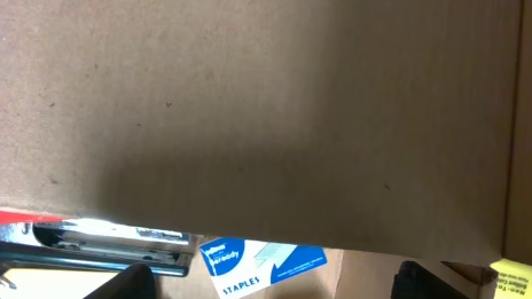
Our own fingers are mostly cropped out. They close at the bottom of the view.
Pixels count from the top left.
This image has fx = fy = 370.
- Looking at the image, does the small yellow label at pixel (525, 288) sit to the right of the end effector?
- yes
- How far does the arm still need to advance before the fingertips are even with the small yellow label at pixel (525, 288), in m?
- 0.066 m
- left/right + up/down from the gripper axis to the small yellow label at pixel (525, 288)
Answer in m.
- right by 0.125 m; down by 0.062 m
